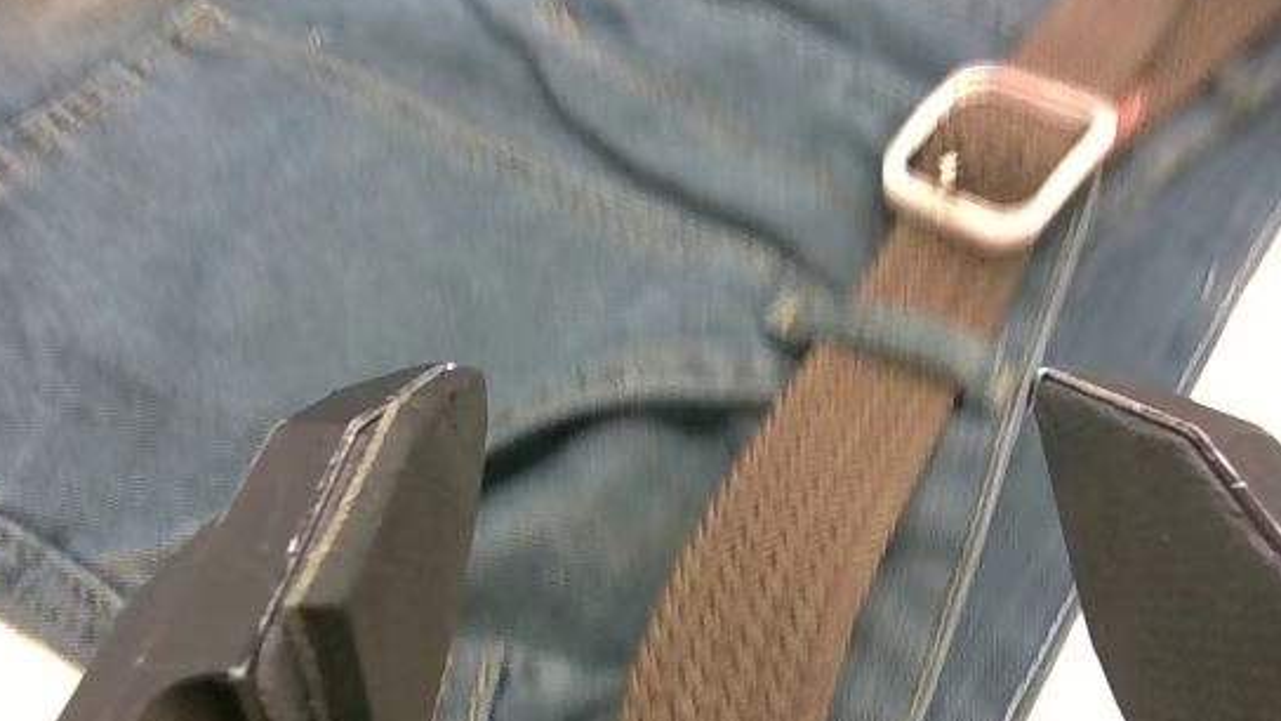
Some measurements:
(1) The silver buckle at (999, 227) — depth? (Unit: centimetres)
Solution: 21.3
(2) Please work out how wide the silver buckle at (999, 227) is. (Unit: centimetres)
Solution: 4.3
